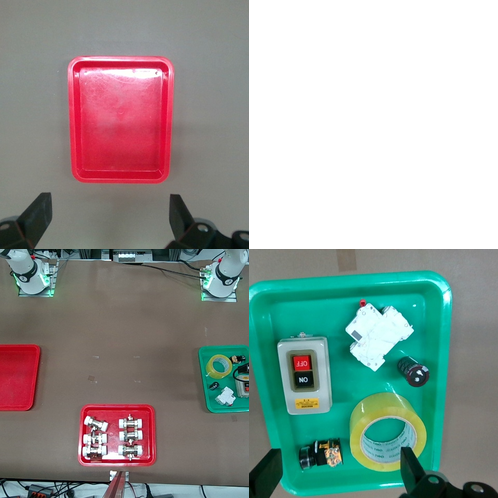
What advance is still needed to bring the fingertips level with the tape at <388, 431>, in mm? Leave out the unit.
172
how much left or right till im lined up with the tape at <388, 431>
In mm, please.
right by 67
